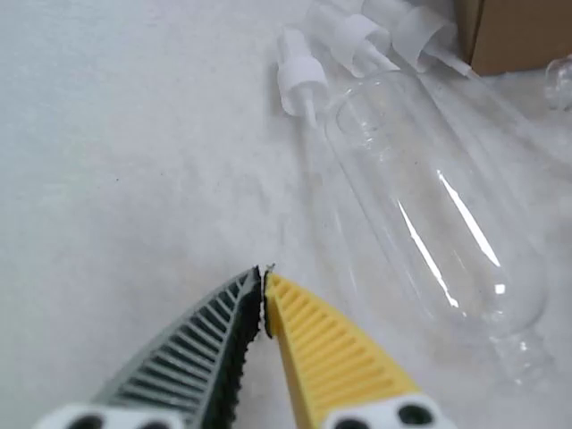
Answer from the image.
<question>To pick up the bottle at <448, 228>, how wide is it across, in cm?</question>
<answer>Just about 5.2 cm.</answer>
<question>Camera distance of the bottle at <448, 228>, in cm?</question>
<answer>15.6 cm or so.</answer>
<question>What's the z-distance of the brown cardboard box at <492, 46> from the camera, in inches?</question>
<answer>Maybe 6.2 in.</answer>
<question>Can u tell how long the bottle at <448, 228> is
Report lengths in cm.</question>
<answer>I'd guess 13.8 cm.</answer>
